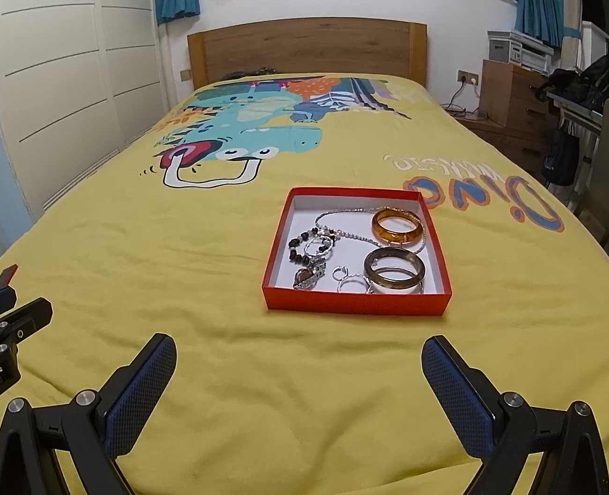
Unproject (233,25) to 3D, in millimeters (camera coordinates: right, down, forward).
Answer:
(-460, -1479, 1464)

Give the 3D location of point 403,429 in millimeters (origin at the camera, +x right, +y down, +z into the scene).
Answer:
(83, 151, 196)

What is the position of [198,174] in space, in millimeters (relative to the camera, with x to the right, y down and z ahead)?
(-238, -165, 608)

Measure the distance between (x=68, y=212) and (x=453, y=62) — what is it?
220.1 centimetres

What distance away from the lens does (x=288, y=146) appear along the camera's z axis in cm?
70.4

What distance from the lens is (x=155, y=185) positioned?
1.965 feet

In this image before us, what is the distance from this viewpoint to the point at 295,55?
155.2 cm

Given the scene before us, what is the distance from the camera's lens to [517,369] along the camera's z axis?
8.71 inches

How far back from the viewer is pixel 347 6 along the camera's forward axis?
1338 mm

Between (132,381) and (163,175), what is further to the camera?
(163,175)

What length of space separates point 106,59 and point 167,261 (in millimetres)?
1513

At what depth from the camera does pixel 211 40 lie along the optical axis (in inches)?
59.06

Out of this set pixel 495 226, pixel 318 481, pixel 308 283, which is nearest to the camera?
pixel 318 481

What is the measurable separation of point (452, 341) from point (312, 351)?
147 mm

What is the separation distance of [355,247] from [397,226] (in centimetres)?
8.2

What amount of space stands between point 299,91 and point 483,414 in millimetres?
1500

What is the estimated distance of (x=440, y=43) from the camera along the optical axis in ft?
4.638

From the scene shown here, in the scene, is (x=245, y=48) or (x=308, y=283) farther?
(x=245, y=48)

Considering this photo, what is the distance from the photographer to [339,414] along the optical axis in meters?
0.215

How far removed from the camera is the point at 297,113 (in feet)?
3.355

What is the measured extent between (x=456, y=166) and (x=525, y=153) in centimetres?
142.4

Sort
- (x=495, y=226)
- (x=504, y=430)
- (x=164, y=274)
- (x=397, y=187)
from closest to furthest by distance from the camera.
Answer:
(x=504, y=430) < (x=164, y=274) < (x=495, y=226) < (x=397, y=187)
